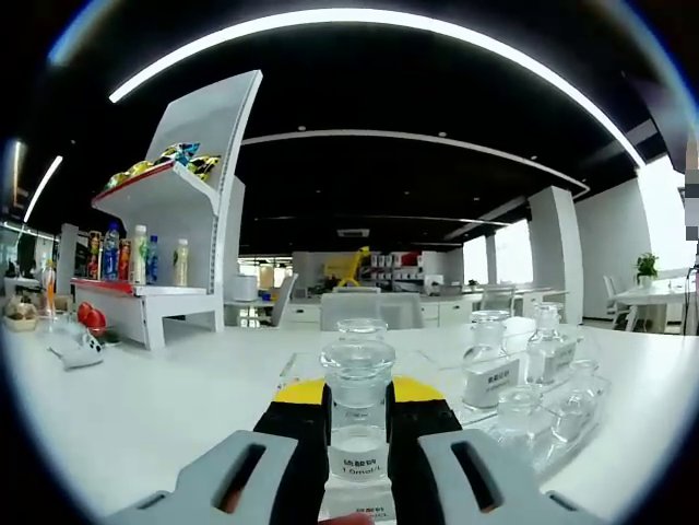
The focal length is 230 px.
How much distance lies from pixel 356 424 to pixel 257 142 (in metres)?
3.150

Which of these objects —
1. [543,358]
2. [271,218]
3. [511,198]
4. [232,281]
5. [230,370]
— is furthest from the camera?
[271,218]

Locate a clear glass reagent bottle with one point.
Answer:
(357, 366)

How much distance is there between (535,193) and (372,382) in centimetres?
498.2

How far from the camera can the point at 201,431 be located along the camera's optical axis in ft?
0.574

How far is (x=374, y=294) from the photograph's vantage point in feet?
3.294

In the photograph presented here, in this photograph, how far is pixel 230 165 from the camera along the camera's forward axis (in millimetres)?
803

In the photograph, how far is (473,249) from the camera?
4969mm

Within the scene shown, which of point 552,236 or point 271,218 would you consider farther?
point 271,218

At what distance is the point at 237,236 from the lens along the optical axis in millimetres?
3071

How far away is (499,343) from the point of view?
16.5 centimetres

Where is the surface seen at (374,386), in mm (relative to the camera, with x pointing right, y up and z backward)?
(8, -53, -92)

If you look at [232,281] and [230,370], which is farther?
[232,281]

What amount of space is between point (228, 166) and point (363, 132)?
210.4cm

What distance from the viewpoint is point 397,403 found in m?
0.078

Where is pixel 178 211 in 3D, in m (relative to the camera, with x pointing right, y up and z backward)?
(-0.706, 0.215, -0.698)

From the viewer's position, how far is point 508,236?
4.499 metres

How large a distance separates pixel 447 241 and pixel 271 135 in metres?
4.436

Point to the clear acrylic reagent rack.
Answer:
(541, 429)
